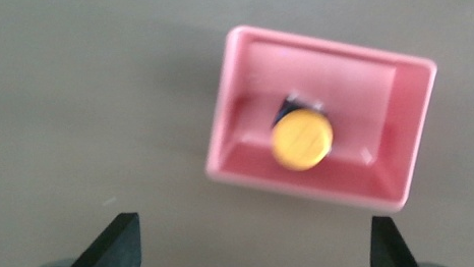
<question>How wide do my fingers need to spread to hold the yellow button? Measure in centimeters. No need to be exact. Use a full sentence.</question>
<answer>Edge to edge, the yellow button spans 4 cm.</answer>
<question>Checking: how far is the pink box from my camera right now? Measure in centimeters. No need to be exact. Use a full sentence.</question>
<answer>The pink box appears at a camera distance of 34 cm.</answer>
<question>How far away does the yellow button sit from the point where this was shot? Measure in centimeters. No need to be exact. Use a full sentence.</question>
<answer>The estimated depth of the yellow button from the camera is 26 cm.</answer>
